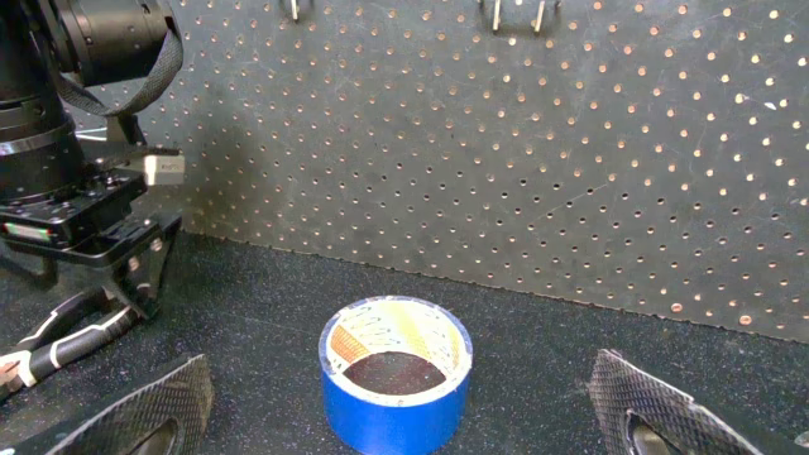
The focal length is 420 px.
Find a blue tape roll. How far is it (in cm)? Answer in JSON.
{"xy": [386, 424], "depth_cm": 22.1}
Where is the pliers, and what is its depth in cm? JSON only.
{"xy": [48, 348], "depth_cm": 28.0}
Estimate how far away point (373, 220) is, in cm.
38.5
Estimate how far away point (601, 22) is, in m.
0.276
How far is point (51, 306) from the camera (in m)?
0.336
